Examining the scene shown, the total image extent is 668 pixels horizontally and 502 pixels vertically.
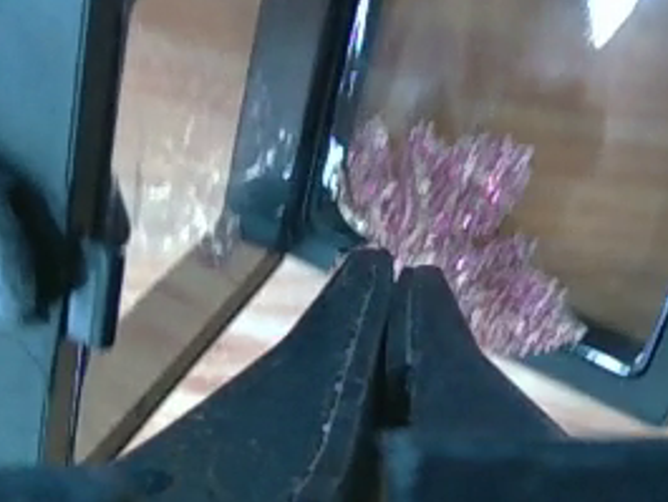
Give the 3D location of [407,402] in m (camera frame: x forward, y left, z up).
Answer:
(0.093, -0.006, -0.013)

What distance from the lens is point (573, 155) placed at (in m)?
0.160

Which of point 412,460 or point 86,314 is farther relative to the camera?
point 86,314

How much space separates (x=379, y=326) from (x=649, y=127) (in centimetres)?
6.2

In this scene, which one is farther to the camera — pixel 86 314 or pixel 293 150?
pixel 293 150

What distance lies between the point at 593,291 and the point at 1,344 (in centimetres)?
9.2

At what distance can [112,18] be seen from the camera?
94mm

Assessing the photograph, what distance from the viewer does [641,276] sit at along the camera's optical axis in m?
0.161

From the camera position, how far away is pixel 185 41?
168 mm

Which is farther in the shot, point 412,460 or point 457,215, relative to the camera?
point 457,215

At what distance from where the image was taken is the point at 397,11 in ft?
0.545

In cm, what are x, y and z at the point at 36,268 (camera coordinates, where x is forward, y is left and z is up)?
(10.2, 2.7, -0.1)

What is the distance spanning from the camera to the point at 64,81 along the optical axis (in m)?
0.093

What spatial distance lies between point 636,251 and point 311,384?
79mm

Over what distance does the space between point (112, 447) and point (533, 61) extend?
80mm

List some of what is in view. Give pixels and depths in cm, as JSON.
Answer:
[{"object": "open black display case", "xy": [568, 142], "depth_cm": 16.0}, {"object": "pink glittery brooch", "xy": [462, 235], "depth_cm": 16.7}]

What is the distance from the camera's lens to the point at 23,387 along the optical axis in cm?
10.9

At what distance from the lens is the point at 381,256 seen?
0.475 feet
